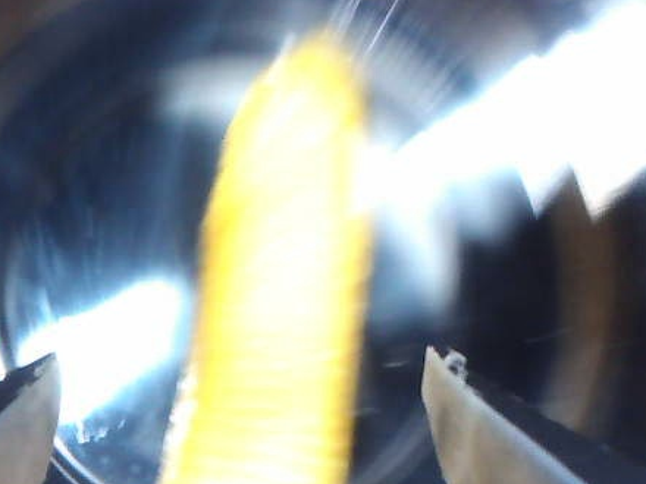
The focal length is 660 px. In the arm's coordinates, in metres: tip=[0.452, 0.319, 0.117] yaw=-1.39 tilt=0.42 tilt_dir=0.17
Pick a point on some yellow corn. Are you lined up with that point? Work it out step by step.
Yellow corn: pixel (275, 333)
Spot straight below the gripper: (255, 364)
Gap right in the image ≈ 0.004 m
Gap up in the image ≈ 0.006 m
Image right, in the arm's axes = (cos(yaw), sin(yaw)) = (cos(-1.39), sin(-1.39)) = (0.180, -0.984)
Image up, in the arm's axes = (-sin(yaw), cos(yaw)) = (0.984, 0.180)
Move = gap right · image right + gap up · image up = 0.004 · (0.180, -0.984) + 0.006 · (0.984, 0.180) = (0.007, -0.003) m
Target = tip + move = (0.452, 0.319) + (0.007, -0.003) = (0.459, 0.316) m
Length of the move = √(0.007² + (-0.003)²) = 0.008 m
Lined up (within 0.02 m)? 0.008 < 0.02, so yes
